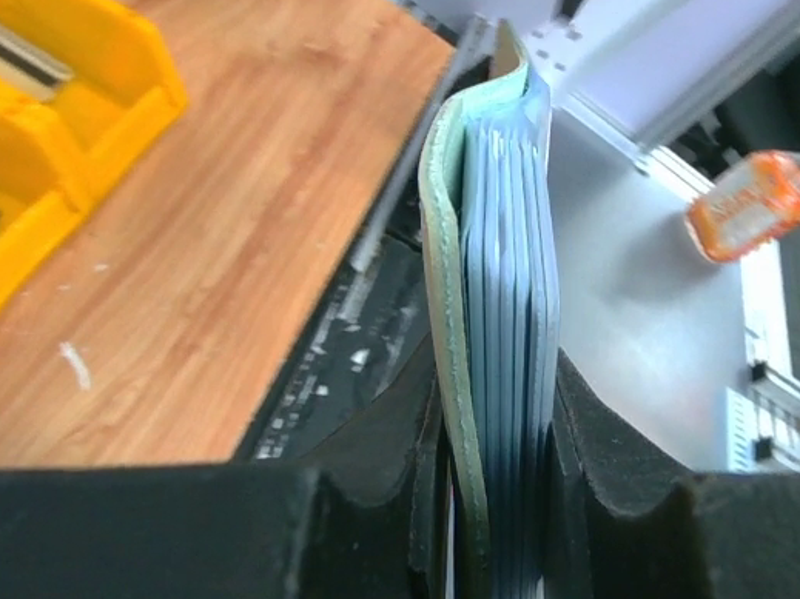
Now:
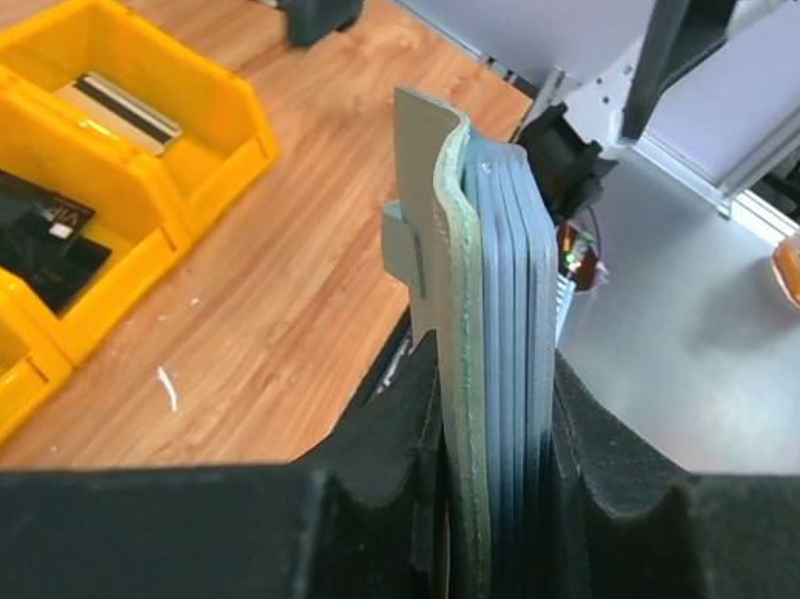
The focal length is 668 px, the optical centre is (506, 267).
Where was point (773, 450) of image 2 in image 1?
[687, 399]
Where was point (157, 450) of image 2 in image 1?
[69, 433]
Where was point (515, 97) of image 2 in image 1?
[437, 45]
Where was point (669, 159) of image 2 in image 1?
[592, 115]
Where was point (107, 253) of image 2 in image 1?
out of view
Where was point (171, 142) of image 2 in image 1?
[61, 87]
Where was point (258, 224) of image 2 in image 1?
[167, 180]
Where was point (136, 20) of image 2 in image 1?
out of view
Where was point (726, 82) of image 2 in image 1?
[649, 38]
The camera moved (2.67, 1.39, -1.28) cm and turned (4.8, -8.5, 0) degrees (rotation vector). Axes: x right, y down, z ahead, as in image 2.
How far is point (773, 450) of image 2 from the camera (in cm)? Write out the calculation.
Same point in image 1: (687, 399)
Lens distortion: small
Without the rotation = (687, 399) rotated by (-4.8, 8.5, 0) degrees = (804, 467)
Shift in x = 804 - 773 = 31 px
Pixels from centre = 804 - 506 = 298 px
Depth = (focal length · move right - pixels from centre · move ahead) / shift = (668 · 2.67 - 298 · (-1.28)) / 31 = (1783.56 - (-381.44)) / 31 = 2165 / 31 = 69.8 cm
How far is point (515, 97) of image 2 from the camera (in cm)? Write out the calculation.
Same point in image 1: (437, 45)
Lens distortion: small
Without the rotation = (437, 45) rotated by (-4.8, 8.5, 0) degrees = (537, 106)
Shift in x = 537 - 515 = 22 px
Pixels from centre = 537 - 506 = 31 px
Depth = (focal length · move right - pixels from centre · move ahead) / shift = (668 · 2.67 - 31 · (-1.28)) / 22 = (1783.56 - (-39.68)) / 22 = 1823.24 / 22 = 82.9 cm
